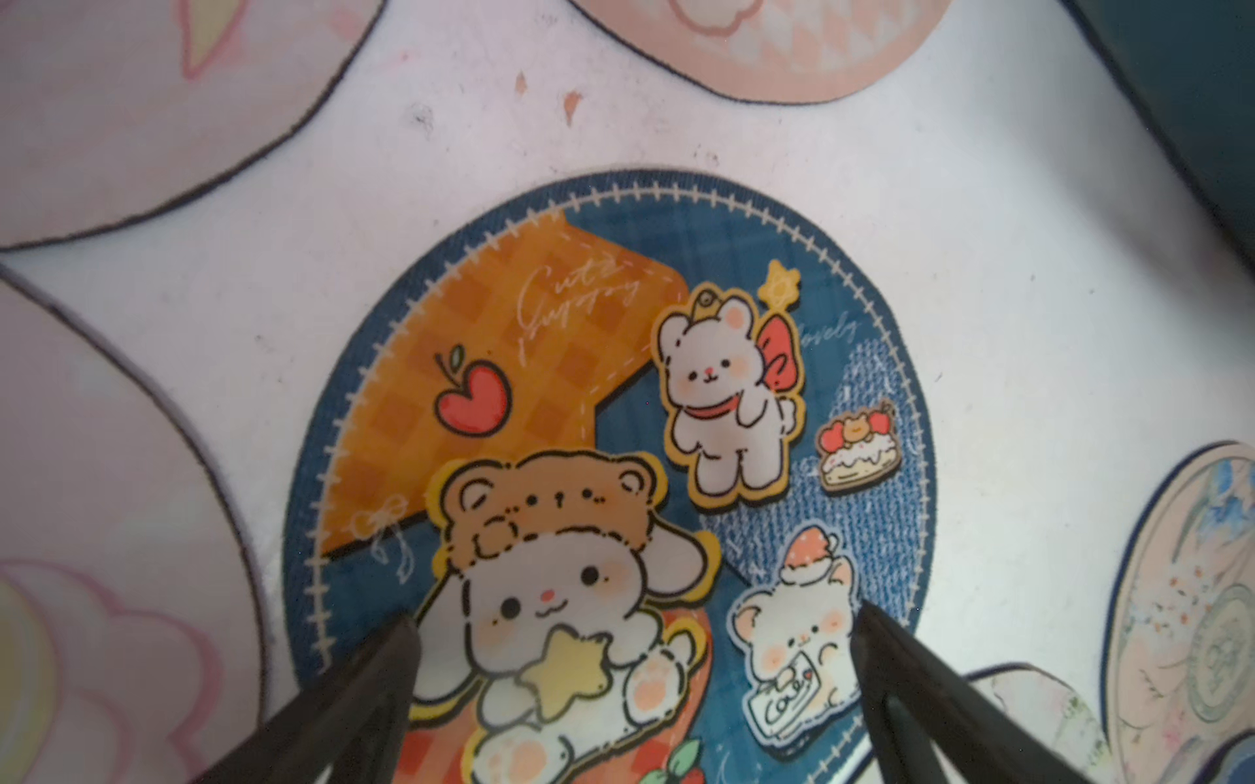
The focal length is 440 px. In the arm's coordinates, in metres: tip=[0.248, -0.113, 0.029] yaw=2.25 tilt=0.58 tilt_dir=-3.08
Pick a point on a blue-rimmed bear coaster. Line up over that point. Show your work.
Blue-rimmed bear coaster: at (616, 466)
Where the gripper would land: (604, 596)
Gap right in the image ≈ 0.003 m
Gap up in the image ≈ 0.031 m
Image right, in the arm's axes = (cos(yaw), sin(yaw)) = (cos(2.25), sin(2.25)) = (-0.628, 0.778)
Image up, in the arm's axes = (-sin(yaw), cos(yaw)) = (-0.778, -0.628)
Move = gap right * image right + gap up * image up = 0.003 * (-0.628, 0.778) + 0.031 * (-0.778, -0.628) = (-0.026, -0.017) m
Target = tip + move = (0.248, -0.113) + (-0.026, -0.017) = (0.222, -0.130) m
Length of the move = sqrt((-0.026)^2 + (-0.017)^2) = 0.031 m
Lined up before moving (within 0.02 m)? 0.031 >= 0.02, so no
